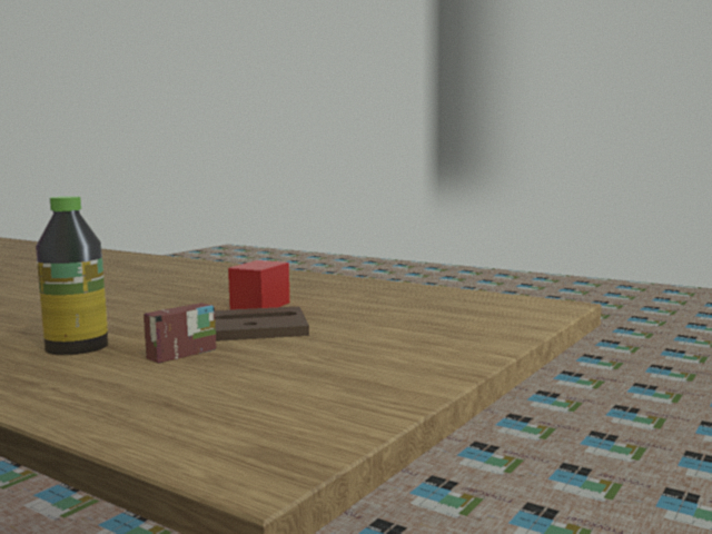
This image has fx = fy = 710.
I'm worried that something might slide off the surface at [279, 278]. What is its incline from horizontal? approx. 90 deg
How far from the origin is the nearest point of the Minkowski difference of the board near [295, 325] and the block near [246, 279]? approx. 0.019 m
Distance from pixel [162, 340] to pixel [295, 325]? approx. 0.153 m
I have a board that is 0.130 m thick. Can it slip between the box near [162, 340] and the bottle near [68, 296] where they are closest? nope
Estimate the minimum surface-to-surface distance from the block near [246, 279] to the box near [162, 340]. approx. 0.148 m
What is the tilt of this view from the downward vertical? approx. 80 deg
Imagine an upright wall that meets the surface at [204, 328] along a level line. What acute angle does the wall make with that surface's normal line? approx. 90 deg
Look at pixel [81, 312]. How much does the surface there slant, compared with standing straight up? approx. 0 deg
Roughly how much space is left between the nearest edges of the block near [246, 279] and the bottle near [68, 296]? approx. 0.179 m
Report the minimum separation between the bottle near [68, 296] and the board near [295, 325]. approx. 0.098 m
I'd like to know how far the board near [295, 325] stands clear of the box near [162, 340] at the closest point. approx. 0.014 m
